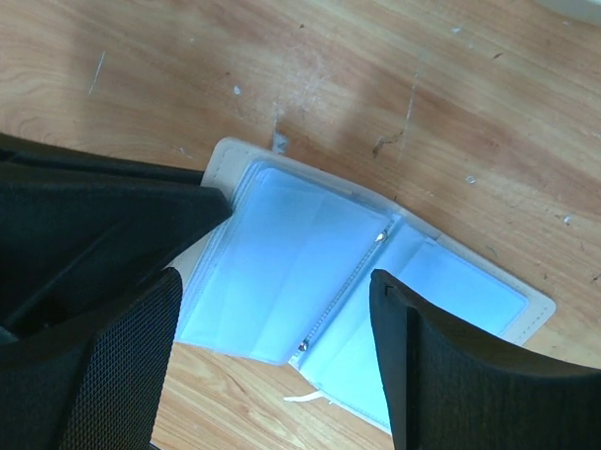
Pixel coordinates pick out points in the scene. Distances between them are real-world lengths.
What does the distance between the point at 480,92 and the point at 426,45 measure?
27mm

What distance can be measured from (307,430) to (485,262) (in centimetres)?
13.9

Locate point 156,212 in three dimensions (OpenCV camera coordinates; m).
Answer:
(-0.049, -0.004, 0.144)

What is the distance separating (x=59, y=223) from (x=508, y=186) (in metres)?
0.161

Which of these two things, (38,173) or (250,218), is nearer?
(38,173)

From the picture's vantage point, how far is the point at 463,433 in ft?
0.224

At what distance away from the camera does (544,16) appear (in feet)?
0.482

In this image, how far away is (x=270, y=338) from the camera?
0.660ft

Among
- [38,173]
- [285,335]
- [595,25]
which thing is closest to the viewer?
[38,173]

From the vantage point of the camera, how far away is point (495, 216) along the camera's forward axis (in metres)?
0.175

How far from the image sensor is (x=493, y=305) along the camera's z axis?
18.5 cm

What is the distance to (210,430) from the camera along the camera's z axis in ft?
0.861

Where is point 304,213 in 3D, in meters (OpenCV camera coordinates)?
(0.002, -0.005, 0.168)

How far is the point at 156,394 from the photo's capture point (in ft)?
0.396

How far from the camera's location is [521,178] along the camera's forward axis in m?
0.167

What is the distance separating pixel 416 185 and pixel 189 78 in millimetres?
109

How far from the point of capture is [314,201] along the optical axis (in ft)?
0.543

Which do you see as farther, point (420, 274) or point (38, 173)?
point (420, 274)

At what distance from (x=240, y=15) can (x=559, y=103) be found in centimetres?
12.7

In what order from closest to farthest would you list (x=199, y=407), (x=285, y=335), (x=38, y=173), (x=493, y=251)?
(x=38, y=173)
(x=493, y=251)
(x=285, y=335)
(x=199, y=407)

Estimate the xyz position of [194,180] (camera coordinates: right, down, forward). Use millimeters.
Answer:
(-39, -16, 156)

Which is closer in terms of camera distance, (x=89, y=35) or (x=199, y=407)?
(x=89, y=35)

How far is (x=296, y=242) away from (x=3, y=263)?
3.97 inches
